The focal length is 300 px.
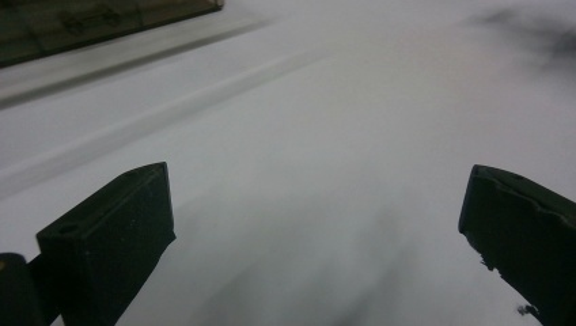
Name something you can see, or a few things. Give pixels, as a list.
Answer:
- clear box [80, 23]

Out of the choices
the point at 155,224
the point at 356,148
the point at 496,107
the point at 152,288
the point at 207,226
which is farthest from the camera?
the point at 496,107

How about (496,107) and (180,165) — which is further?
(496,107)

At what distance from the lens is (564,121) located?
224 millimetres

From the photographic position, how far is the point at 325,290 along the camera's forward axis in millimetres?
126

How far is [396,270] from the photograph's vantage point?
134 millimetres

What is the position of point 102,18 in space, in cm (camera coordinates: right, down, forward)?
(-13.5, -10.6, 21.3)

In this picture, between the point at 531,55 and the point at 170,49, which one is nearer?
the point at 170,49

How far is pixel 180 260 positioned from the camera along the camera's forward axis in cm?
12.7

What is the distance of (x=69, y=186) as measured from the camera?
5.67 inches

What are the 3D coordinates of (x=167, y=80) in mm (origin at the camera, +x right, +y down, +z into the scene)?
(-84, -58, 206)

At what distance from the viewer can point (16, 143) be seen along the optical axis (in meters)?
0.157

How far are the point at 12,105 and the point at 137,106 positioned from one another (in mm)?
70

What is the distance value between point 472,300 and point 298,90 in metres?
0.160

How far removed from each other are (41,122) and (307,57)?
0.615 ft

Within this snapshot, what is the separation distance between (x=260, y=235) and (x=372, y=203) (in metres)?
0.063

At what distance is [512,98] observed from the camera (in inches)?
9.39

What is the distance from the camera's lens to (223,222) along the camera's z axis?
0.141 m
